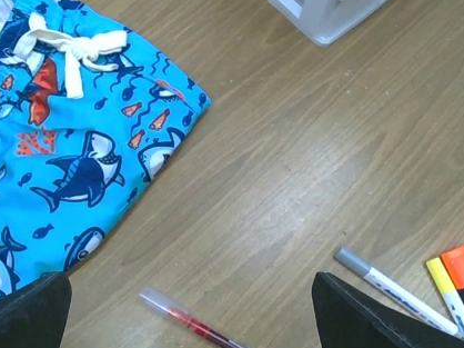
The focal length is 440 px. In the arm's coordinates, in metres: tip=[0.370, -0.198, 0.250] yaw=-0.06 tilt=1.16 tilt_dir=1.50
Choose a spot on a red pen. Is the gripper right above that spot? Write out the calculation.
Red pen: pixel (169, 308)
Going straight down, the gripper lands at: (198, 324)
Error right in the picture: about -0.025 m
Error up in the picture: about 0.013 m
Picture right, in the arm's axes = (cos(yaw), sin(yaw)) = (cos(-0.06), sin(-0.06)) = (0.998, -0.060)
Picture up, in the arm's axes = (-sin(yaw), cos(yaw)) = (0.060, 0.998)
Move = error right * picture right + error up * picture up = -0.025 * (0.998, -0.060) + 0.013 * (0.060, 0.998) = (-0.024, 0.014) m
Goal = tip + move = (0.370, -0.198) + (-0.024, 0.014) = (0.346, -0.184) m
Length of the move = sqrt((-0.024)^2 + 0.014^2) = 0.028 m
Lined up (within 0.02 m)? 0.028 >= 0.02, so no
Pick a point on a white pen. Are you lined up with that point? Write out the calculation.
White pen: pixel (344, 256)
Going straight down, the gripper lands at: (198, 324)
Error right in the picture: about 0.127 m
Error up in the picture: about 0.057 m
Picture right, in the arm's axes = (cos(yaw), sin(yaw)) = (cos(-0.06), sin(-0.06)) = (0.998, -0.060)
Picture up, in the arm's axes = (-sin(yaw), cos(yaw)) = (0.060, 0.998)
Move = error right * picture right + error up * picture up = 0.127 * (0.998, -0.060) + 0.057 * (0.060, 0.998) = (0.130, 0.049) m
Goal = tip + move = (0.370, -0.198) + (0.130, 0.049) = (0.500, -0.149) m
Length of the move = sqrt(0.130^2 + 0.049^2) = 0.139 m
Lined up (within 0.02 m)? 0.139 >= 0.02, so no
